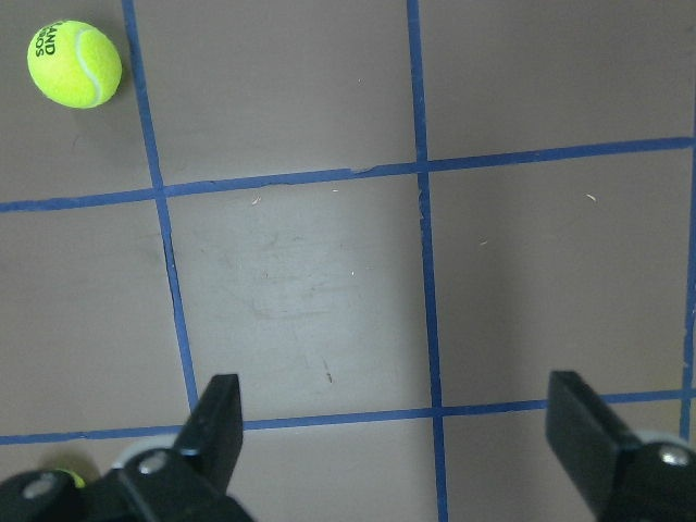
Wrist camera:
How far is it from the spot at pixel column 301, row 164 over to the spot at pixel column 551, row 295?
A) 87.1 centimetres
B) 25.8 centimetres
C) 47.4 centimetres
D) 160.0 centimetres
B
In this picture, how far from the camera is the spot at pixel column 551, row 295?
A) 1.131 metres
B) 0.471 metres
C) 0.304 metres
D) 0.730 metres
B
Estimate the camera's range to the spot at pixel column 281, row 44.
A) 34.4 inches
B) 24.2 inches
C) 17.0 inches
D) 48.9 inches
C
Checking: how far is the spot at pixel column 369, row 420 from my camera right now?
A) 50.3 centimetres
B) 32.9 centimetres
A
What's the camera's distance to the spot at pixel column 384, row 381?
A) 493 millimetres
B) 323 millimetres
A
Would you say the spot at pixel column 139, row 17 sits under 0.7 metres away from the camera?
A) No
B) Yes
B
